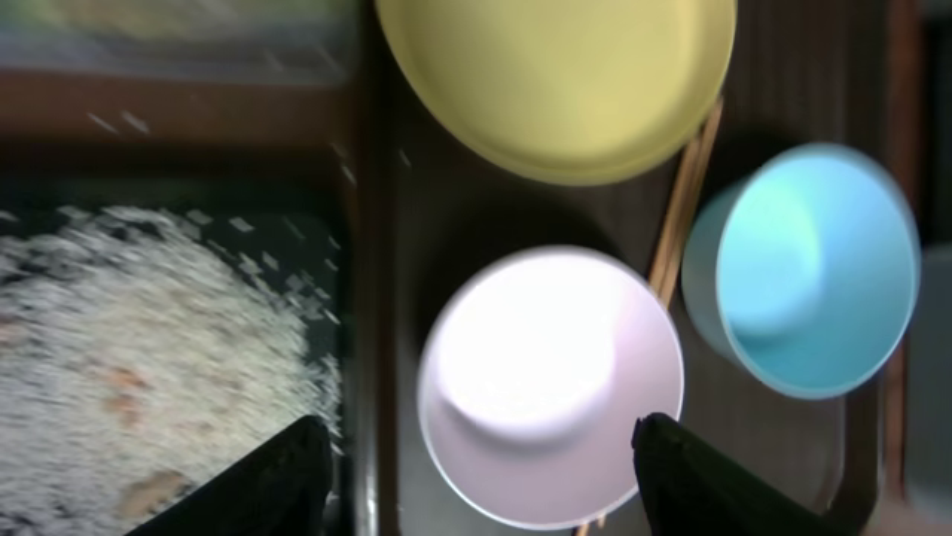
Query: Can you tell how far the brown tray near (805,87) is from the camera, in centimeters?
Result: about 28.8 cm
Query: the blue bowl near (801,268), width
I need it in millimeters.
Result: about 117 mm
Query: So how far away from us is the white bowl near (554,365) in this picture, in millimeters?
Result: about 254 mm
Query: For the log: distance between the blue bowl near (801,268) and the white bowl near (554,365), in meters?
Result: about 0.159 m
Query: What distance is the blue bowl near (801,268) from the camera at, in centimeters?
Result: about 28.0 cm
